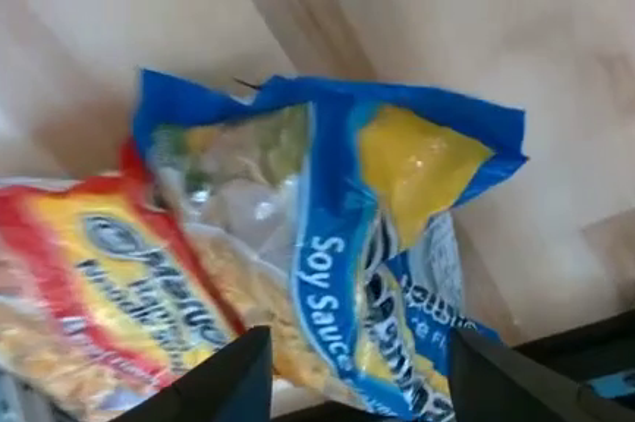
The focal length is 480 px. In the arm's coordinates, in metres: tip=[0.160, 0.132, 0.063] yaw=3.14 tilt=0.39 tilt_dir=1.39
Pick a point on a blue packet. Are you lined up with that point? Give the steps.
Blue packet: pixel (342, 236)
Going straight down, the gripper lands at: (365, 295)
Offset right in the image ≈ -0.007 m
Offset up in the image ≈ 0.015 m
Image right, in the arm's axes = (cos(yaw), sin(yaw)) = (cos(3.14), sin(3.14)) = (-1.000, 0.002)
Image up, in the arm's axes = (-sin(yaw), cos(yaw)) = (-0.002, -1.000)
Move = offset right × image right + offset up × image up = -0.007 × (-1.000, 0.002) + 0.015 × (-0.002, -1.000) = (0.007, -0.015) m
Target = tip + move = (0.160, 0.132) + (0.007, -0.015) = (0.167, 0.117) m
Length of the move = √(0.007² + (-0.015)²) = 0.017 m
Lined up (within 0.02 m)? 0.017 < 0.02, so yes
